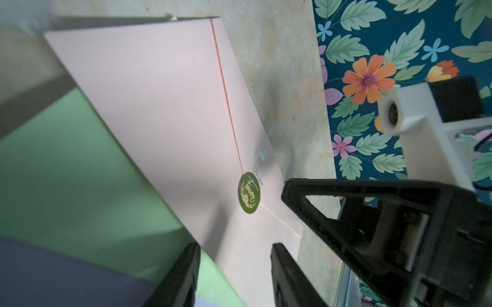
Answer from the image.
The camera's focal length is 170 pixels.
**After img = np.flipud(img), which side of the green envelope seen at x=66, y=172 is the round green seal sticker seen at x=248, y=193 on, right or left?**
Right.

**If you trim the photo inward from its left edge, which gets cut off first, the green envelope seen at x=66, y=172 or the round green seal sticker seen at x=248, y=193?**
The green envelope.

